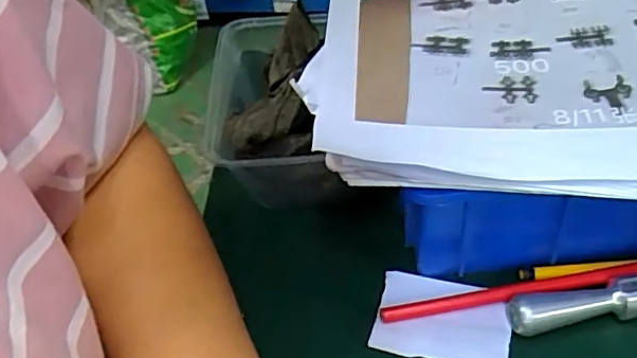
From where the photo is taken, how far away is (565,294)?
1.012ft

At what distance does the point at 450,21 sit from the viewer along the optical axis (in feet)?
1.21

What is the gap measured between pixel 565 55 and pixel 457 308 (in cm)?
15.8

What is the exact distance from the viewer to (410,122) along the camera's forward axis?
295mm

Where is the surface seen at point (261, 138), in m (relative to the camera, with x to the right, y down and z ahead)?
(-0.033, -0.025, 0.373)

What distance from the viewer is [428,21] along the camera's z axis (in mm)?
374

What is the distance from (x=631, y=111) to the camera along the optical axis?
289 mm

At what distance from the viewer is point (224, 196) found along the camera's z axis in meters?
0.42

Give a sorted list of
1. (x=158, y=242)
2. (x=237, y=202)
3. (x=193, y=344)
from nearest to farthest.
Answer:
(x=193, y=344) → (x=158, y=242) → (x=237, y=202)

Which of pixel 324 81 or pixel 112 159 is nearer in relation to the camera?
pixel 112 159

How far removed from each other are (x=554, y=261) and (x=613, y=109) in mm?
99

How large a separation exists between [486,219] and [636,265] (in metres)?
0.09

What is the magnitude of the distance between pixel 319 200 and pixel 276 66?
0.12m

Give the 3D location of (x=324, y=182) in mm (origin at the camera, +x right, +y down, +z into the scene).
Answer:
(5, 3, 380)

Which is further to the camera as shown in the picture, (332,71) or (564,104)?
(332,71)

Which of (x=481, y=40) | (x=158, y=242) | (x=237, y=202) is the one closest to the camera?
(x=158, y=242)

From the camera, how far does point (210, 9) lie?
2.17 m

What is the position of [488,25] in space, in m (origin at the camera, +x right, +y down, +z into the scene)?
(0.104, -0.094, 0.356)

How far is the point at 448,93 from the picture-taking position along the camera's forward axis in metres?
0.31

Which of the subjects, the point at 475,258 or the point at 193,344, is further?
the point at 475,258

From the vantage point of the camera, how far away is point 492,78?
0.32 meters

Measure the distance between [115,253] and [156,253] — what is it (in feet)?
0.05

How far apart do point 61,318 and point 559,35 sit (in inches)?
11.51
